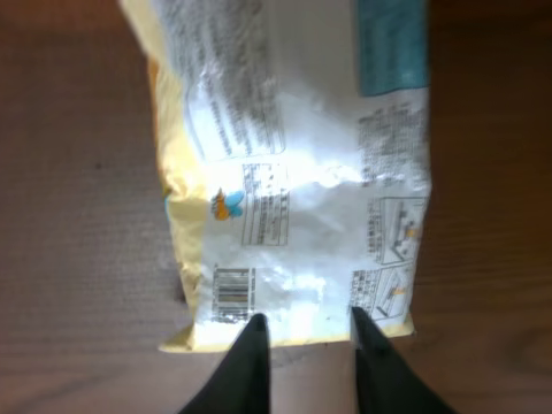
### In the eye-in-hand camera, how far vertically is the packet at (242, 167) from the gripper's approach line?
2.5 cm up

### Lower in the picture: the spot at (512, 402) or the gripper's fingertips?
the spot at (512, 402)

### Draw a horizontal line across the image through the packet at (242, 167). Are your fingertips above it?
no

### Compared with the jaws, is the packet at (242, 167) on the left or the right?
left

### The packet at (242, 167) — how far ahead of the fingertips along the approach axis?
6.4 cm

